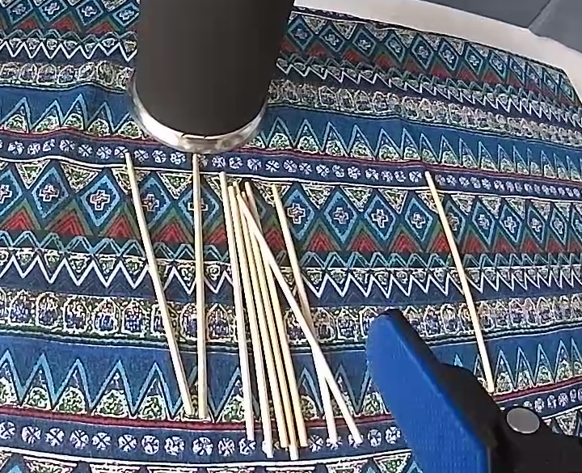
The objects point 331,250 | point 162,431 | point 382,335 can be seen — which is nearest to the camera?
point 382,335

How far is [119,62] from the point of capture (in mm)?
392

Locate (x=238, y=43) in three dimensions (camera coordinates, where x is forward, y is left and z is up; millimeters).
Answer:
(295, 29, 120)

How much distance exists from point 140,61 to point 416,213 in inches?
9.91

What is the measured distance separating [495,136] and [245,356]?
13.79 inches

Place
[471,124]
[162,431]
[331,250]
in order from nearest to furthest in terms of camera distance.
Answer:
[162,431]
[331,250]
[471,124]

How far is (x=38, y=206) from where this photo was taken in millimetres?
310

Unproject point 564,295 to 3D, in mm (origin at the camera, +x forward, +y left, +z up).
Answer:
(421, -263, -62)

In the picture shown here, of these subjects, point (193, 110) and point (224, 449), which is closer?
point (224, 449)

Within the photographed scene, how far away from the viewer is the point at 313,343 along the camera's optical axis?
32.4cm

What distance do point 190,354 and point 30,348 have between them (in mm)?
100

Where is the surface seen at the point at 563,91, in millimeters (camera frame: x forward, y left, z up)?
(586, -381, 174)

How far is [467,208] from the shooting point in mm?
431

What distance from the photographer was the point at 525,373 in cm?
37.2

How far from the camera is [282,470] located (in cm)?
28.8

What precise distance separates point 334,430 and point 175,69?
259 mm

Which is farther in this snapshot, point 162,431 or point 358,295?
point 358,295

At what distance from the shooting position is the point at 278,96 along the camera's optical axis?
1.387 ft

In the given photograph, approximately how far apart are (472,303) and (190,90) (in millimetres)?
270

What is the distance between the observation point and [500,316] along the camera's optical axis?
15.37 inches

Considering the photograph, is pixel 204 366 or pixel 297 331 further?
pixel 297 331

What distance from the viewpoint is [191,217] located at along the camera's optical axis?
34.7 cm

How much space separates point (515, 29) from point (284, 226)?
485 millimetres
